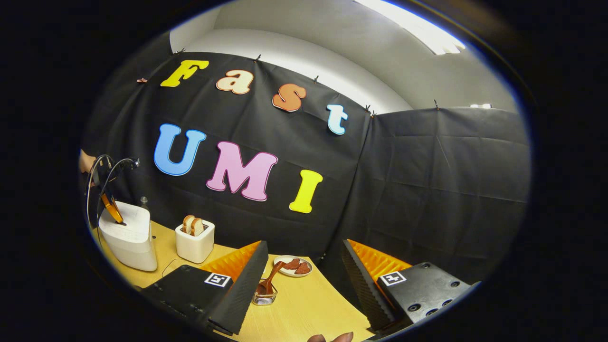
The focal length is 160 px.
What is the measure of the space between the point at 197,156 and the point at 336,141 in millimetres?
929

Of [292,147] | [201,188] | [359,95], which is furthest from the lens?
[359,95]

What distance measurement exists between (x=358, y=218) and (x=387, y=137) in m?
0.735

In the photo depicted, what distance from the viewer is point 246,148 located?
817 millimetres

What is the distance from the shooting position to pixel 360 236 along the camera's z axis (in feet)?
2.972

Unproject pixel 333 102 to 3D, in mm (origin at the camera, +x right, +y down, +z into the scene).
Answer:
(236, -652, 1083)

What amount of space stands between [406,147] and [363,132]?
42.9 cm

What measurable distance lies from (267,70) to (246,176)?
88.4cm

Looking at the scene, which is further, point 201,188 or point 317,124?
point 317,124

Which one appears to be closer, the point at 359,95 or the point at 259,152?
the point at 259,152

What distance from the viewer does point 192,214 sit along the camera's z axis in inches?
27.05

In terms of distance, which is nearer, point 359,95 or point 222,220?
point 222,220

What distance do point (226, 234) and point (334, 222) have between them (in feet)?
2.465

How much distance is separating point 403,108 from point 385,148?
1433mm

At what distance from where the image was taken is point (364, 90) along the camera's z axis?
138.2 cm

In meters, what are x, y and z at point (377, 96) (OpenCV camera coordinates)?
(0.895, -1.089, 1.476)

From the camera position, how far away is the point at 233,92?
30.24 inches

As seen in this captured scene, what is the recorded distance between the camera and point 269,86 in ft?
2.828

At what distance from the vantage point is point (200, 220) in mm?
505

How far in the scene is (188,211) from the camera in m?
0.678

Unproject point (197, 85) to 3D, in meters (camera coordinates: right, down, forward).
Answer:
(-0.683, -0.651, 0.624)

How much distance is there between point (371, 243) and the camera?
0.821 m

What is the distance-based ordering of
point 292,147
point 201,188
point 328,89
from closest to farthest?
point 201,188 < point 292,147 < point 328,89
